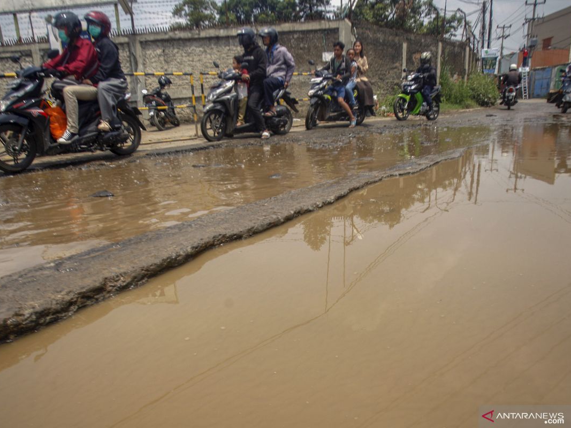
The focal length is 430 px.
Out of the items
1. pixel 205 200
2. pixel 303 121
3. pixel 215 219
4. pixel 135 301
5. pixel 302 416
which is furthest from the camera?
pixel 303 121

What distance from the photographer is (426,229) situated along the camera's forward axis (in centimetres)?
248

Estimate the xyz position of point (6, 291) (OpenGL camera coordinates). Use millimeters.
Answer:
(-1151, -319, -1765)

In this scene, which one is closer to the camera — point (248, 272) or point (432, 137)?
point (248, 272)

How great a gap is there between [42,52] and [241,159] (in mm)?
8918

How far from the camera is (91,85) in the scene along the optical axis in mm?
5196

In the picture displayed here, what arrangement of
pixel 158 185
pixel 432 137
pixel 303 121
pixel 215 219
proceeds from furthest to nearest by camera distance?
pixel 303 121, pixel 432 137, pixel 158 185, pixel 215 219

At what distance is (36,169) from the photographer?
16.2 ft

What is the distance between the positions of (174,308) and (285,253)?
0.69m

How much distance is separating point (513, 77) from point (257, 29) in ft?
30.4

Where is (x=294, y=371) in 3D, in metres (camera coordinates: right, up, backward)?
(0.03, -0.48, -1.31)

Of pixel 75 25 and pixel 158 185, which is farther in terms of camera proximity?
pixel 75 25

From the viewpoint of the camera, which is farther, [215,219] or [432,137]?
[432,137]

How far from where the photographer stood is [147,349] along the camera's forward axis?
1.45 meters

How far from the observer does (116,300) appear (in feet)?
5.88

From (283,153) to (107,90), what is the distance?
2.30 metres

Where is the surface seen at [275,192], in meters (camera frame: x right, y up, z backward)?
(-0.08, 0.17, -3.43)

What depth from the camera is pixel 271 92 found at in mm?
7346

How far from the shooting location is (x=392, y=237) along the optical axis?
2.38 metres

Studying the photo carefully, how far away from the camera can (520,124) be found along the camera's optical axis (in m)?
8.55

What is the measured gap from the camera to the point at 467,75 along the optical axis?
2030 centimetres

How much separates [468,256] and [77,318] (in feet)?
5.77

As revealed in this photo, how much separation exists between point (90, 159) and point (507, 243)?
16.6 ft
